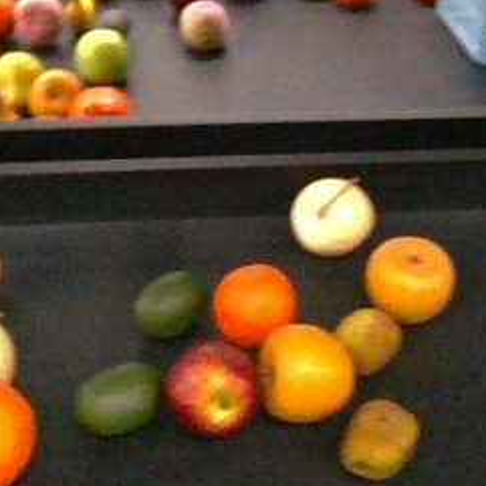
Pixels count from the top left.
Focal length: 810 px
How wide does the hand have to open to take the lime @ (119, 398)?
0.076 meters
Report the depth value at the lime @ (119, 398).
0.697 meters
